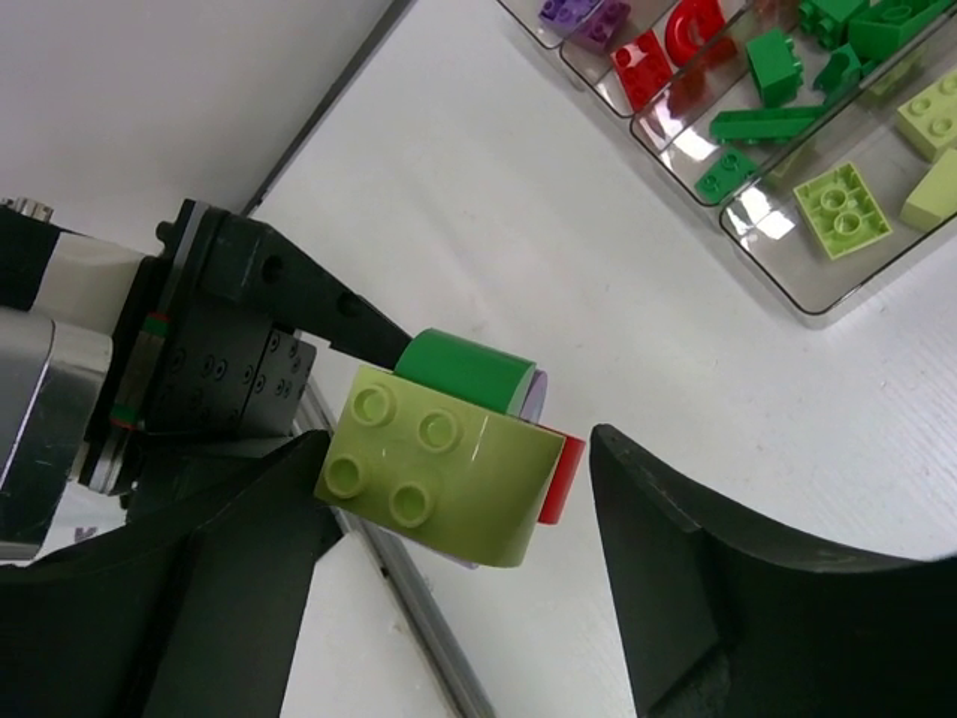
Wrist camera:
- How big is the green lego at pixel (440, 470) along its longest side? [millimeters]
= 49
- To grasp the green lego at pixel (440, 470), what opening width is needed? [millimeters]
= 32
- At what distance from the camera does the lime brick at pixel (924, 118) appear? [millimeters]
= 309
